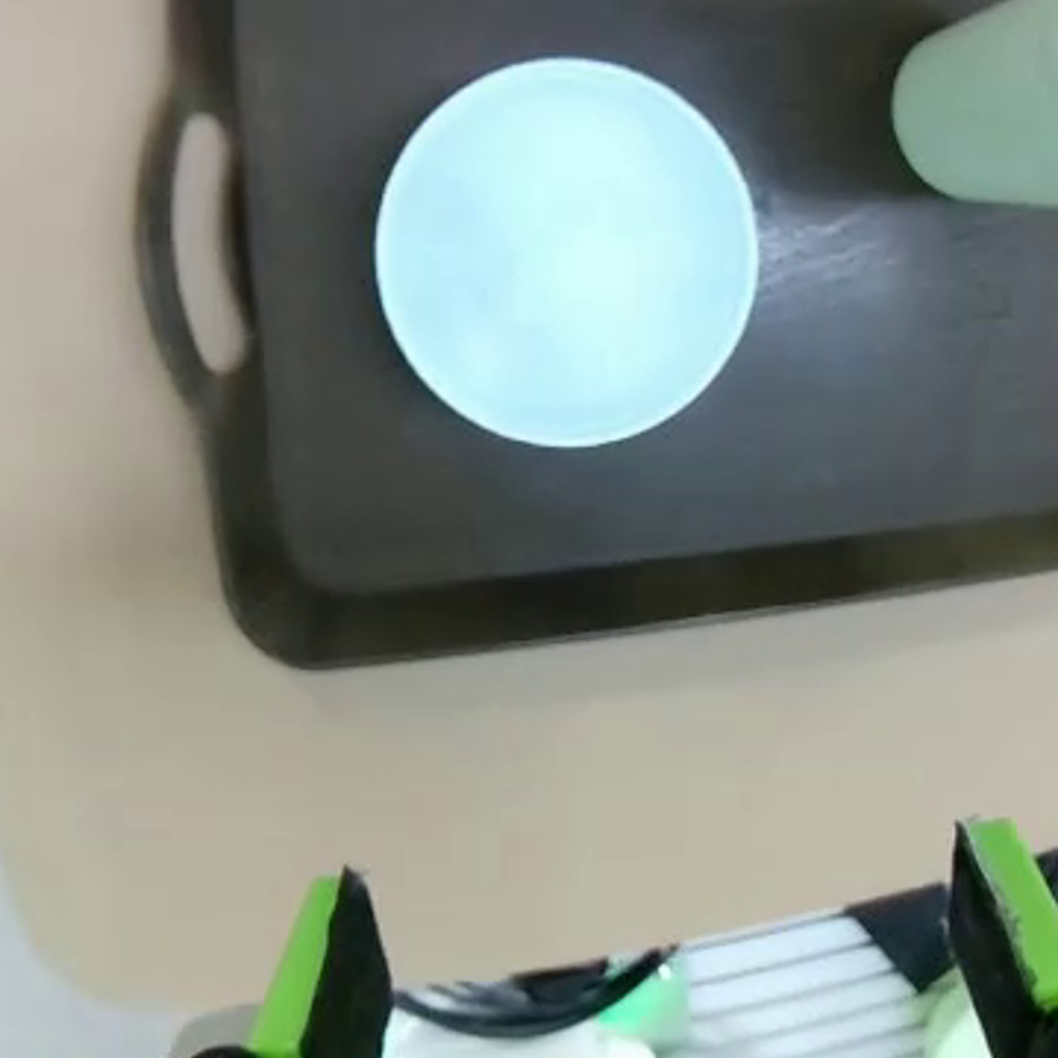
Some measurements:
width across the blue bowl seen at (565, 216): 0.13 m
